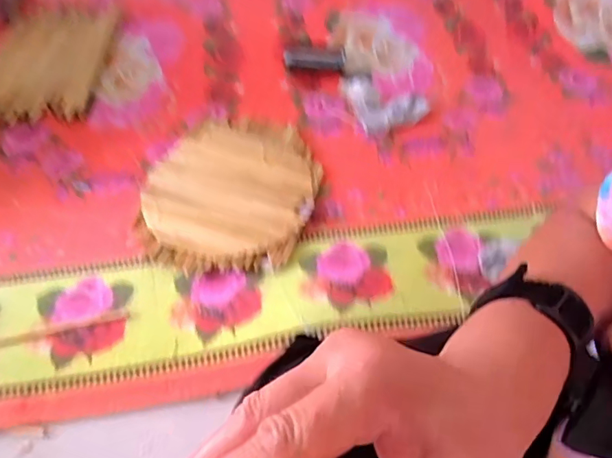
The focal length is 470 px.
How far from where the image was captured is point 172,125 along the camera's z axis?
1.09 m

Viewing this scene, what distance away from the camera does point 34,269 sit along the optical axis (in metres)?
0.89

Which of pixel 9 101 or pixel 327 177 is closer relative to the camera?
pixel 327 177

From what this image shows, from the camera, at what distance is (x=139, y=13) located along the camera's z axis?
4.432 ft

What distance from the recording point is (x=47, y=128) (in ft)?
3.51

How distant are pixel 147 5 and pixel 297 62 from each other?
0.54 metres

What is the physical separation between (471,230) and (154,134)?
714 millimetres

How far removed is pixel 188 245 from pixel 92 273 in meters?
0.18

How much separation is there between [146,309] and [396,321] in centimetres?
42.1

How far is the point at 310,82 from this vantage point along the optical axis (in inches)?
44.36

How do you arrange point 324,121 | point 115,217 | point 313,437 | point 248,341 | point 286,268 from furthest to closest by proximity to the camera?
point 324,121, point 115,217, point 286,268, point 248,341, point 313,437

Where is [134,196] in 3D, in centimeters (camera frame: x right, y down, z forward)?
(-33.3, -6.4, 94.5)

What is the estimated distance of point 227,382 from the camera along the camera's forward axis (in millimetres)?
743

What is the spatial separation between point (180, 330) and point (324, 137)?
0.49 meters

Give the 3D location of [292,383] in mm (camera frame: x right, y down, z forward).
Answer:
(-5, 57, 174)

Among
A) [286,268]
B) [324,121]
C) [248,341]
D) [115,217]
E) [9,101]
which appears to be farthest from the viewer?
[9,101]

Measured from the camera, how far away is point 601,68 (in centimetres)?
113.5

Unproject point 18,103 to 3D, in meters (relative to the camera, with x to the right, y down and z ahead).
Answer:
(-0.653, -0.286, 1.121)

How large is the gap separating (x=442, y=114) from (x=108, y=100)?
0.79 m

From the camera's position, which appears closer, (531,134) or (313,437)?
(313,437)

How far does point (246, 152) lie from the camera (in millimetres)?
982

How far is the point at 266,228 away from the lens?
887 mm

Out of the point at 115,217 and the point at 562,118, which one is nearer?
the point at 115,217
